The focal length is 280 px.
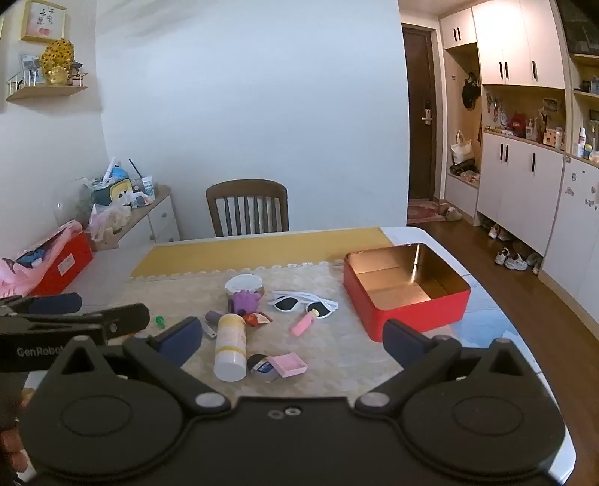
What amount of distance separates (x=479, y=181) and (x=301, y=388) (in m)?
2.710

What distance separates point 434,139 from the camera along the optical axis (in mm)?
2718

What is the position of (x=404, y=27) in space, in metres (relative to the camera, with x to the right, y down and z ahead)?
(1.219, -2.511, 2.108)

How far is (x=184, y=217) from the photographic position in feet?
4.686

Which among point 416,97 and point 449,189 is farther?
point 449,189

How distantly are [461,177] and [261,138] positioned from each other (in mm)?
2338

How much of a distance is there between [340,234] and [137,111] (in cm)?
121.9

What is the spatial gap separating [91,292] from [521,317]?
6.752ft

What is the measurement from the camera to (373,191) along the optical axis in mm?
1420

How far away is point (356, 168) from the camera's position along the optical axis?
1.360 metres

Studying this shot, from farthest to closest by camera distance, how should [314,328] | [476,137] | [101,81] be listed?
[476,137] → [101,81] → [314,328]

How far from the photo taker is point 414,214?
2729mm

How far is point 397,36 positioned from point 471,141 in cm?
206.2

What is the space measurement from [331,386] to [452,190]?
306.2cm

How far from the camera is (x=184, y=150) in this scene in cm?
126.4

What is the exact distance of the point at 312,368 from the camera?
373 millimetres

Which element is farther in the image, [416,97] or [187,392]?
[416,97]

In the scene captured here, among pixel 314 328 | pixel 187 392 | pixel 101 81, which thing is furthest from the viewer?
pixel 101 81

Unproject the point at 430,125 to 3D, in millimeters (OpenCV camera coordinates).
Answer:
(1556, -1482, 2650)

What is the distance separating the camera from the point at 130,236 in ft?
3.027

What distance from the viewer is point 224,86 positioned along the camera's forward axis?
44.49 inches

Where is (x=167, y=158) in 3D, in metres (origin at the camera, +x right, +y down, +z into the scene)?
(-0.651, -0.504, 1.273)

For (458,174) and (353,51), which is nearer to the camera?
(353,51)
